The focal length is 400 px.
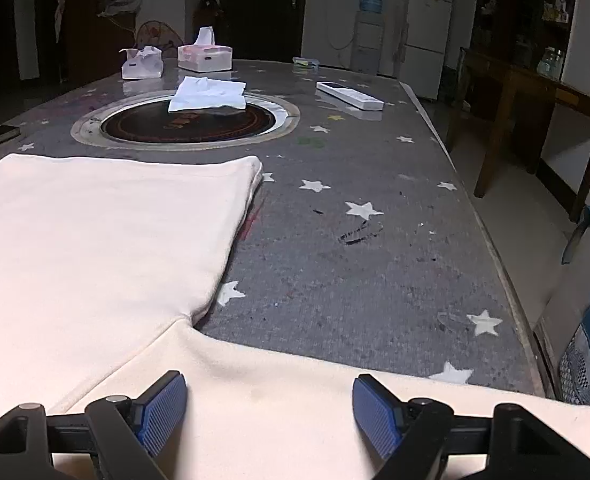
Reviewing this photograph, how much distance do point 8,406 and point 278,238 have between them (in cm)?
19.6

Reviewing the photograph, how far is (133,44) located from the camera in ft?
12.023

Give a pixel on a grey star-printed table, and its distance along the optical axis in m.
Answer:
(375, 268), 0.254 m

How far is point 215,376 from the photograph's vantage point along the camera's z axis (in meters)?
0.158

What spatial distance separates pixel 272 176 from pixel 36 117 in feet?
1.514

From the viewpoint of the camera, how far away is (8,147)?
41.2 centimetres

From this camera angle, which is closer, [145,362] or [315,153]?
[145,362]

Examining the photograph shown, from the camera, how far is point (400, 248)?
27.9cm

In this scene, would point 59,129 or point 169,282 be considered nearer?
point 169,282

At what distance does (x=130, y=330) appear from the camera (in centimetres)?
17.5

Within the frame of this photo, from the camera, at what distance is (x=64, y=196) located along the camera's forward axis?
0.949 ft

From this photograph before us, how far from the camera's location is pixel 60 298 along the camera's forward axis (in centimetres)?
19.2

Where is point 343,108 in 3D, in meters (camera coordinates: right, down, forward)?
(0.080, -0.213, 0.617)

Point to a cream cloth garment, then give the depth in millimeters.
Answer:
(66, 257), 223 millimeters

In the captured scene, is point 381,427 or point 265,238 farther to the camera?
point 265,238

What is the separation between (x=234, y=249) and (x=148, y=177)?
0.404 ft

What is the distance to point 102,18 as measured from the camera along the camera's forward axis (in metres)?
3.165

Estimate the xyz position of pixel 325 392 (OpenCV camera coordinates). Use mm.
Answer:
(14, 65, 161)
